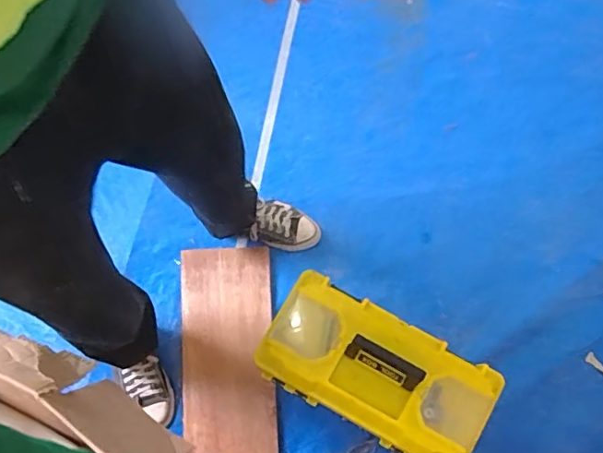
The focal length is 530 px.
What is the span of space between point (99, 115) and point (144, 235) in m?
0.633

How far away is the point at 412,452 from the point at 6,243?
2.118 ft

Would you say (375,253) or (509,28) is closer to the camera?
(375,253)

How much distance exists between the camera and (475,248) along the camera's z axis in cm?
134.8

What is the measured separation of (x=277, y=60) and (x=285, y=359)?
913mm

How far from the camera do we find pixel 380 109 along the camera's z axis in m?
1.486

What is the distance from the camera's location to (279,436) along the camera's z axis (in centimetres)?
111.7

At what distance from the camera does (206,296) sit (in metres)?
1.225

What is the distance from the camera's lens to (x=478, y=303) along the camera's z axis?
4.147 feet

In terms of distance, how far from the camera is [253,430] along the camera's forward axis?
3.613ft

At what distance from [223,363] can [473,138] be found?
87.8 cm

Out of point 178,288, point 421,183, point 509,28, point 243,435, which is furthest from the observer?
point 509,28

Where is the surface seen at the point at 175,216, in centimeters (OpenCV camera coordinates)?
(-29.7, -1.5, 128.7)

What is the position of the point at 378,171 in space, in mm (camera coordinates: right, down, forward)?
(199, -131, 1428)

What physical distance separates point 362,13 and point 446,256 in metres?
0.699

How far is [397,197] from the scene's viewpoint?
1403mm

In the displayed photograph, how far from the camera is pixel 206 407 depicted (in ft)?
3.629

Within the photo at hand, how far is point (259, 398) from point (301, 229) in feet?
1.325

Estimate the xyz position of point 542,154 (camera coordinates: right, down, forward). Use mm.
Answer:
(636, -177, 1464)

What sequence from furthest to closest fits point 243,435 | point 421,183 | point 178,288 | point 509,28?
point 509,28, point 421,183, point 178,288, point 243,435

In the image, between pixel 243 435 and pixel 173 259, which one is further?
pixel 173 259

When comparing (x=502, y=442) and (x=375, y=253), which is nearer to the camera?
(x=502, y=442)

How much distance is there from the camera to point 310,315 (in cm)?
93.5
